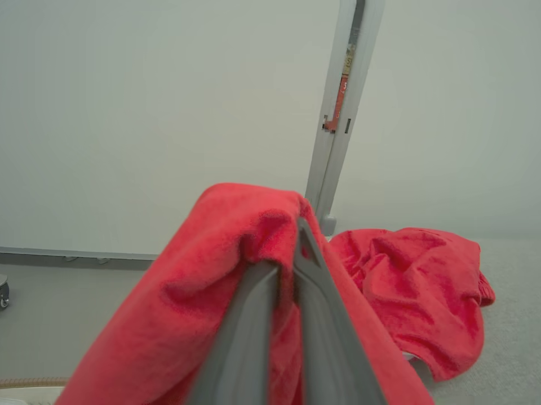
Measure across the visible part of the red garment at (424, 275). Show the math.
Real size: about 15.2 cm
Edges: (395, 231), (478, 356)
Size in the image = sqrt((478 - 395)^2 + (356 - 231)^2) = 150 px
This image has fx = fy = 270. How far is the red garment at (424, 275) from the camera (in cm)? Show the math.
Distance from the camera = focal length * real size / size in the image = 270 * 15.2 / 150 = 27.4 cm
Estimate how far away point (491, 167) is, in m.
0.738
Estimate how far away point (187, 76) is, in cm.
56.7
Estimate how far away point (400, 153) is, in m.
0.696
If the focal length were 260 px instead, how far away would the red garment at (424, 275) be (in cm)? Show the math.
Distance from the camera = focal length * real size / size in the image = 260 * 15.2 / 150 = 26.3 cm
